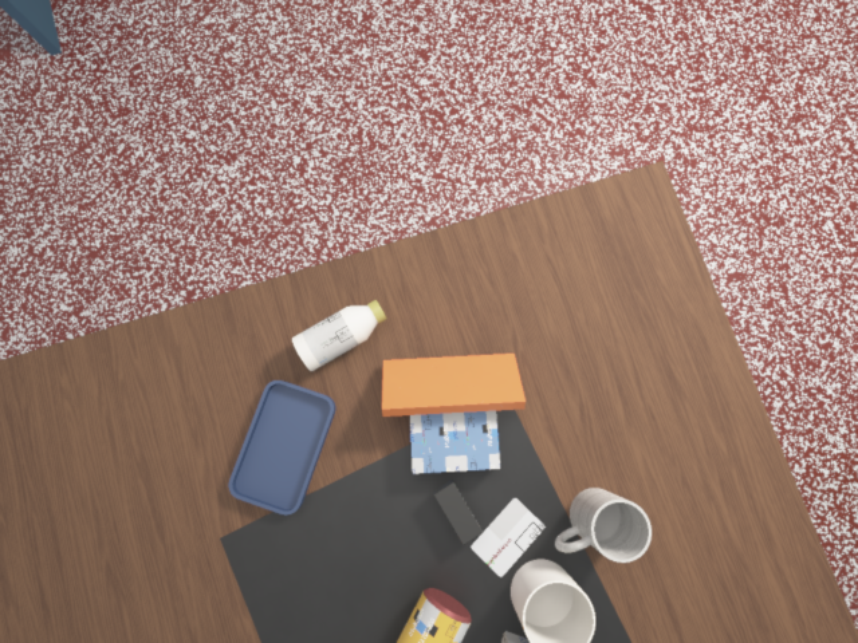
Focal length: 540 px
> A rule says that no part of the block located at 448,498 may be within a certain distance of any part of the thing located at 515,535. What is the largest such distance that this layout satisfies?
0.6 centimeters.
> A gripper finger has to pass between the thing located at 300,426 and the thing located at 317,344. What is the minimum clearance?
2.5 centimeters.
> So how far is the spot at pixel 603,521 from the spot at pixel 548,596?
11.7 centimeters.
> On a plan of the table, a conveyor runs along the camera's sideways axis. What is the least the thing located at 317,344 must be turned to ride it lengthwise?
30 deg.
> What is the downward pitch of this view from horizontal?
80 deg.
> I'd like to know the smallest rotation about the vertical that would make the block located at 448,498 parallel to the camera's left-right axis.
59 deg.
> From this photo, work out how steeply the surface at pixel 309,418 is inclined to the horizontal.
0 deg.
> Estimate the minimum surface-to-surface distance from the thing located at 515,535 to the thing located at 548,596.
1.0 centimeters.
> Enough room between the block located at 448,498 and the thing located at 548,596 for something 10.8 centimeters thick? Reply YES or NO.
NO.
